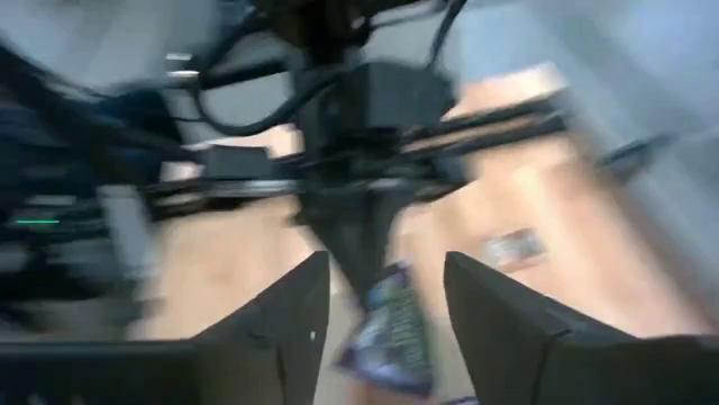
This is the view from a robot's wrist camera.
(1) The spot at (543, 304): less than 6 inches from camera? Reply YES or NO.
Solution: YES
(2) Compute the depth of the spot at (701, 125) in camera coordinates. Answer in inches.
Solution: about 63.7 inches
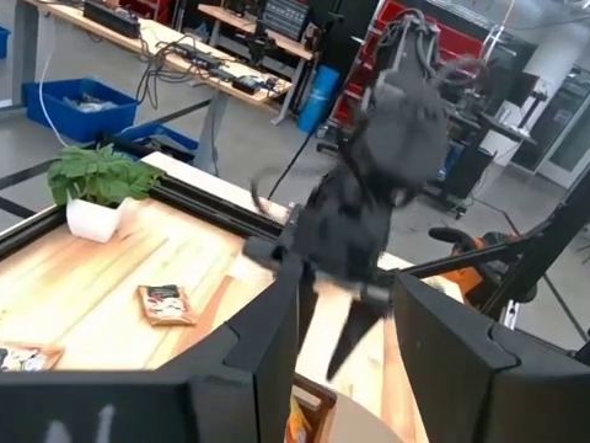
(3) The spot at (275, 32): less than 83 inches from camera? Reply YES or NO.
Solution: NO
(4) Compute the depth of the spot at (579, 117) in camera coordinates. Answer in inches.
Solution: about 178.0 inches
